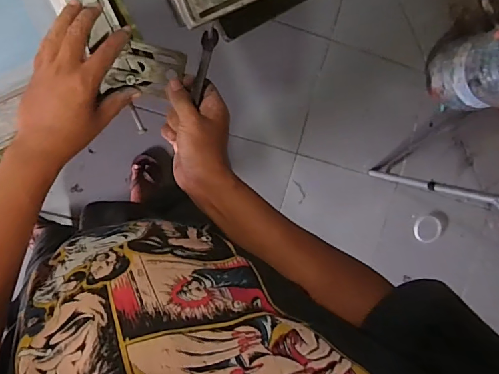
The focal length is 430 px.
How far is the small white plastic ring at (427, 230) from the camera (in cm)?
160.2
